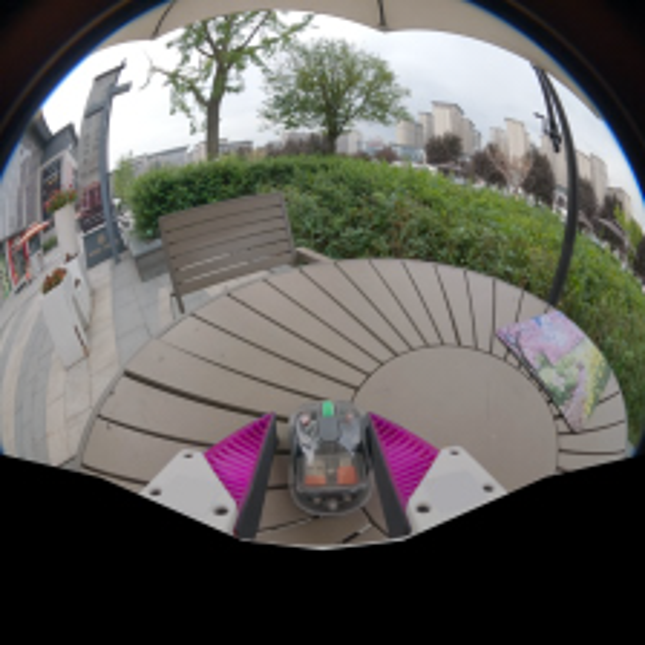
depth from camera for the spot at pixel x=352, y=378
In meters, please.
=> The camera is separated from the spot at pixel x=352, y=378 by 0.26 meters.
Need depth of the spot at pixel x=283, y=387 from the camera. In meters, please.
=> The spot at pixel x=283, y=387 is at a depth of 0.25 meters.
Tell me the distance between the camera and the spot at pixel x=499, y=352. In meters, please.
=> The distance between the lens and the spot at pixel x=499, y=352 is 0.28 meters.
